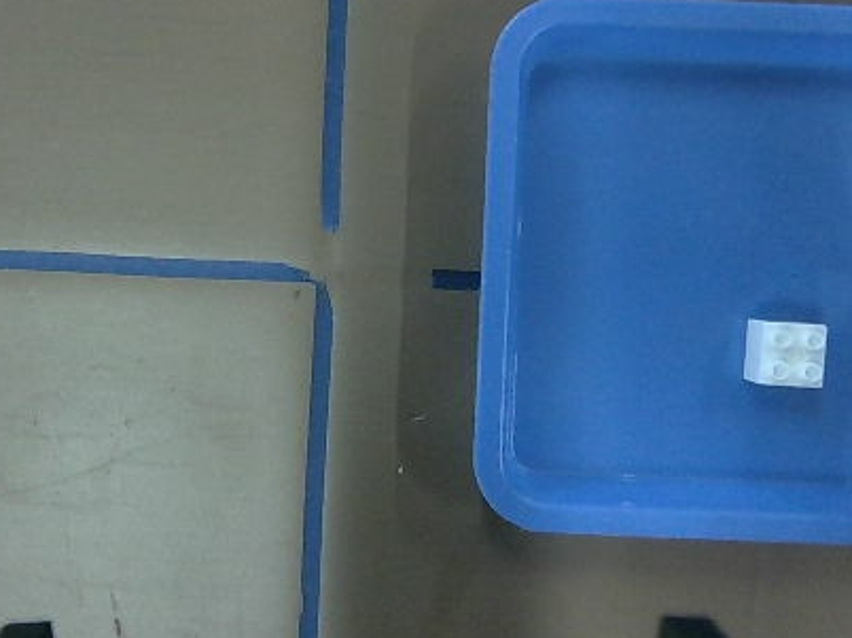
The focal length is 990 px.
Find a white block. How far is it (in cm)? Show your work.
Location: (785, 352)
Edge pixels: (747, 352), (823, 356)
Span in the image = sqrt((823 - 747)^2 + (356 - 352)^2) = 76 px
Physical span ≈ 3.7 cm
Distance = focal length * physical span / span in the image = 990 * 3.7 / 76 = 48.2 cm
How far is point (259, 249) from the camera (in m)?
0.516
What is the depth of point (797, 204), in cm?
50.8
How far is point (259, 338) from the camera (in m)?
0.518
